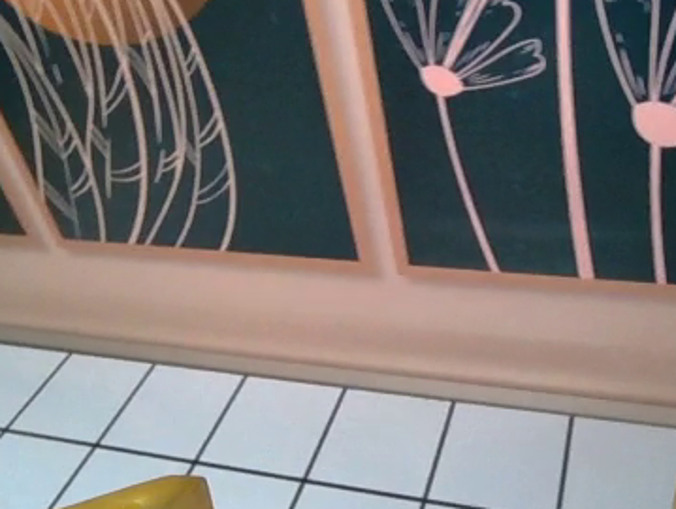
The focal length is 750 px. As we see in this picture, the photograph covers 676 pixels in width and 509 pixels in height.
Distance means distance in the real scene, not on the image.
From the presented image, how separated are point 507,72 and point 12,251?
54.9 cm

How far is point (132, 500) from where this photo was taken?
0.09 metres

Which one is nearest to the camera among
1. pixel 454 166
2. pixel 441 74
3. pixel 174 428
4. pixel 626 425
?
pixel 441 74

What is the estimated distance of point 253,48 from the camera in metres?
0.54

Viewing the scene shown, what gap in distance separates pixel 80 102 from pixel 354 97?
242 millimetres

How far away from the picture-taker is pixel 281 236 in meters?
0.64

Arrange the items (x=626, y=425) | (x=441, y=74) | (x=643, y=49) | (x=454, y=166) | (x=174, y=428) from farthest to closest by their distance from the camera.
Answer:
(x=174, y=428), (x=626, y=425), (x=454, y=166), (x=441, y=74), (x=643, y=49)

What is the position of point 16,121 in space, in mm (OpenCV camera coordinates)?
(-274, -115, 669)

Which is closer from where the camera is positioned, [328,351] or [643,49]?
[643,49]

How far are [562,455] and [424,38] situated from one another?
1.088 feet

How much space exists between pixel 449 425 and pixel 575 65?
1.020 feet

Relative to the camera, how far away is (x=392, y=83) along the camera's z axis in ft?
1.69

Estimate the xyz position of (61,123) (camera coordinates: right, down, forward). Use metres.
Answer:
(-0.231, -0.111, 0.652)

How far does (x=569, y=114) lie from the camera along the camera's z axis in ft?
1.57

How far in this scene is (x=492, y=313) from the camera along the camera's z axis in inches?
24.10

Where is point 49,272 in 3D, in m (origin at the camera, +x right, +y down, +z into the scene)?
(-0.288, 0.017, 0.787)

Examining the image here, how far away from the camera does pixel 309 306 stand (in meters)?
0.68

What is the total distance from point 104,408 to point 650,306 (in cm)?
49.2

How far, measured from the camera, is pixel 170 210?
67.1cm

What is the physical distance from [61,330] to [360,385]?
34.8 centimetres

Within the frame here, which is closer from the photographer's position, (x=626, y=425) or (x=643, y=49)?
(x=643, y=49)

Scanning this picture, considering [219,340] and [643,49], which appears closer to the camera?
[643,49]

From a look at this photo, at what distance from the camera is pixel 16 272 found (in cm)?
80.7
